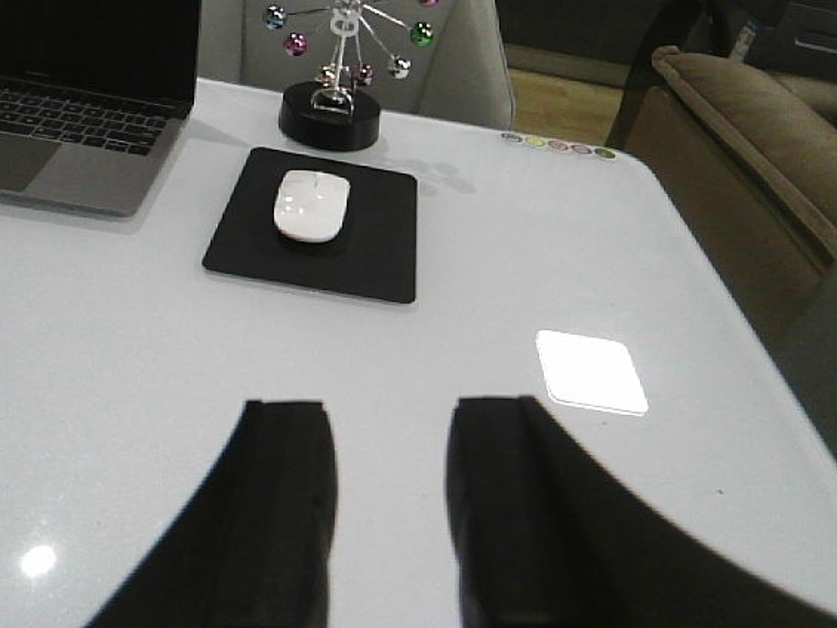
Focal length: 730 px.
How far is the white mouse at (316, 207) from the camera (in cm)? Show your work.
Physical span ≈ 5.7 cm
Edge pixels: (276, 200), (345, 213)
Span in pixels = √((345 - 276)² + (213 - 200)²) = 70 px
Distance = focal length · physical span / span in pixels = 730 · 5.7 / 70 = 59.4 cm
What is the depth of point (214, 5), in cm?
90.1
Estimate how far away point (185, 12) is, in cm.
70.3
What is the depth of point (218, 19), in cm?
91.1
